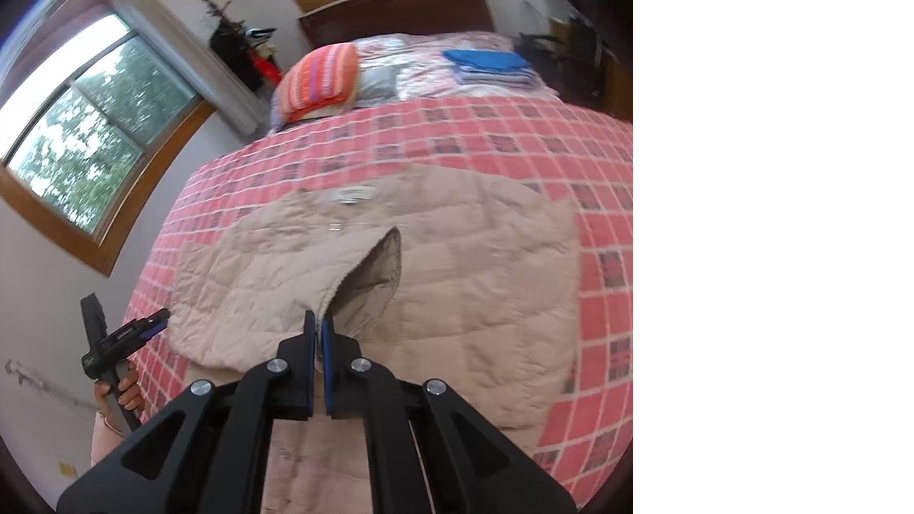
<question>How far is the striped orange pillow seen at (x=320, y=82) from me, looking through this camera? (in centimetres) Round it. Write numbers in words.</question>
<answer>Ninety centimetres.</answer>
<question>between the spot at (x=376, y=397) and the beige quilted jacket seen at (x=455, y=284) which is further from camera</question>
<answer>The beige quilted jacket seen at (x=455, y=284).</answer>
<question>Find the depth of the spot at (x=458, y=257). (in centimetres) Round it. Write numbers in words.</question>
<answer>Twenty centimetres.</answer>
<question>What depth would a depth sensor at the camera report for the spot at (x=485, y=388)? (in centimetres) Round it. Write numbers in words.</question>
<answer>Fourteen centimetres.</answer>
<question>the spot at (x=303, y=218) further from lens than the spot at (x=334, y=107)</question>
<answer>Nope.</answer>
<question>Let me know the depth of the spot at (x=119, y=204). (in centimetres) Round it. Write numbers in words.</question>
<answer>One hundred seven centimetres.</answer>
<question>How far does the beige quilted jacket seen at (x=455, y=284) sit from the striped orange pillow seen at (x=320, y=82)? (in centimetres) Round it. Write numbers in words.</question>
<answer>One hundred ten centimetres.</answer>
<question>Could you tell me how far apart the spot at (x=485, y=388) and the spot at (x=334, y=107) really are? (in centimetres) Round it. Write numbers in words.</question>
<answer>One hundred eighteen centimetres.</answer>
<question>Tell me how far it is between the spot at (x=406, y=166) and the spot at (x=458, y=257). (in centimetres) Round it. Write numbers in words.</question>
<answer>Fifteen centimetres.</answer>
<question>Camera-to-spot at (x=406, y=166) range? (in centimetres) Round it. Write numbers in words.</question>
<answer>Twenty-nine centimetres.</answer>
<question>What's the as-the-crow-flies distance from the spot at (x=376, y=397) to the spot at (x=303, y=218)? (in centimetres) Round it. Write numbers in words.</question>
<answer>Twenty-nine centimetres.</answer>
